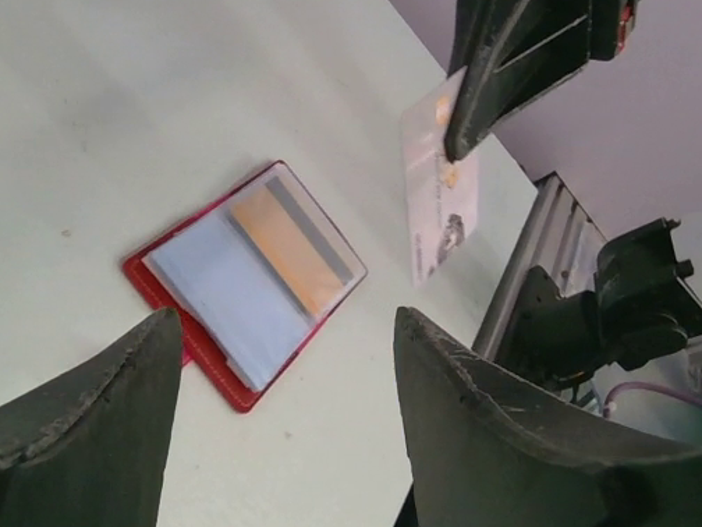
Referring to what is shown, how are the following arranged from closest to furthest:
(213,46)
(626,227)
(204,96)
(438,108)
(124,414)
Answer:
(124,414)
(438,108)
(204,96)
(213,46)
(626,227)

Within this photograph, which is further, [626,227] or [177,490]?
[626,227]

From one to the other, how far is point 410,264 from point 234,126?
0.178 metres

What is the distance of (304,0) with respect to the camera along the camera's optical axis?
0.562 meters

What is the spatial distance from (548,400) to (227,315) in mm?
257

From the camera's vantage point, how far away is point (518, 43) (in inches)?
9.84

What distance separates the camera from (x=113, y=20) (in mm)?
380

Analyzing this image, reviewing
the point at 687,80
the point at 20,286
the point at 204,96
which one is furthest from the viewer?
the point at 687,80

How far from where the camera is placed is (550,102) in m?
0.751

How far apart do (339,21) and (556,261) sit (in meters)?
0.345

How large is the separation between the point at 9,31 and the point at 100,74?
0.055m

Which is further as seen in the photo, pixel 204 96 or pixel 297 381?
pixel 204 96

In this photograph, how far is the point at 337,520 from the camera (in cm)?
33.6

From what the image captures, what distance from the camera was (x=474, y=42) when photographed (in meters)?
0.238

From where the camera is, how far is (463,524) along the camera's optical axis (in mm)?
92

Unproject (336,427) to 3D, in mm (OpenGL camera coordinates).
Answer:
(-10, -99, -364)

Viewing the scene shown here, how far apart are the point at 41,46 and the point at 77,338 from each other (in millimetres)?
180

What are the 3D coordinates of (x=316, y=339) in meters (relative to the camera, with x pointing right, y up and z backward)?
(-0.023, -0.048, -0.384)

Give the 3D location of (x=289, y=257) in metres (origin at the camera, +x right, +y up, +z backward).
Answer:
(-0.040, 0.004, -0.380)

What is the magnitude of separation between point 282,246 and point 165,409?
0.846 ft

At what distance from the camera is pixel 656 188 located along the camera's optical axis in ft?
2.481

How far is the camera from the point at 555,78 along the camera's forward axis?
26.7 centimetres

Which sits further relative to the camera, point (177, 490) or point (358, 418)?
point (358, 418)
